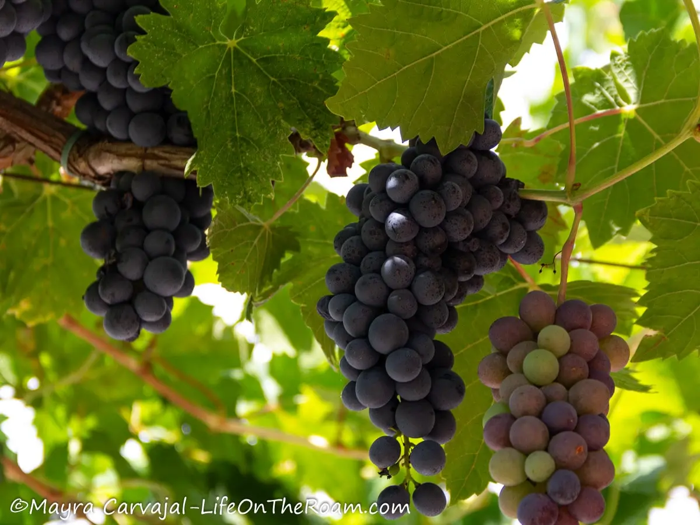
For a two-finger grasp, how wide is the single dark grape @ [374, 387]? Somewhere near 16 mm.
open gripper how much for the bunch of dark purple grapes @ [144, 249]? Close to 61 mm.
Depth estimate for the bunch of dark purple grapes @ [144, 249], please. Around 527 mm.
